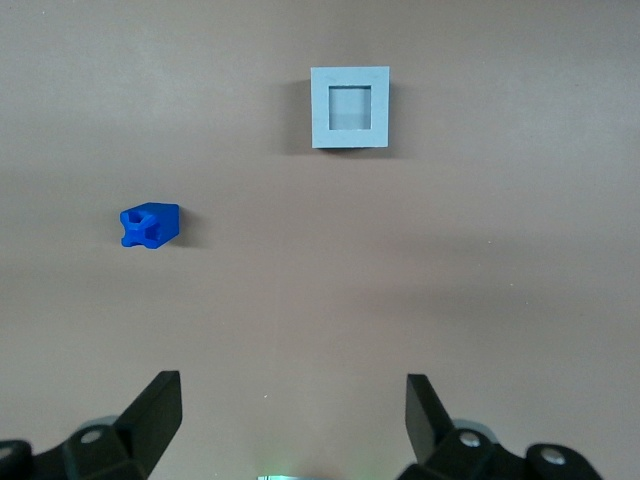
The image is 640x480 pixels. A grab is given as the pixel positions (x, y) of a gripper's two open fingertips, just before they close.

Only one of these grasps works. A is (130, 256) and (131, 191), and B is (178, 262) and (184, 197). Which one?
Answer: A

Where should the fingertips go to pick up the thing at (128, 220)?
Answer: [[128, 201], [156, 253]]

